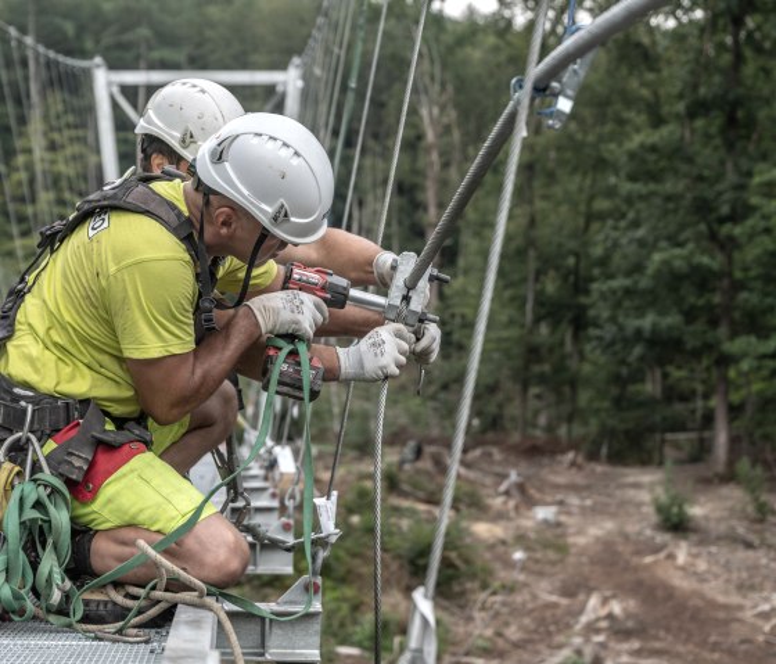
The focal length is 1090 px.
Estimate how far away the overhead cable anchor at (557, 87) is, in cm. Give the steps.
Edge pixels: (510, 92), (583, 26)
Actual span ≈ 22.8 cm
Span in pixels = sqrt((583 - 510)^2 + (92 - 26)^2) = 98 px
Distance = focal length * actual span / span in pixels = 1090 * 22.8 / 98 = 253.6 cm
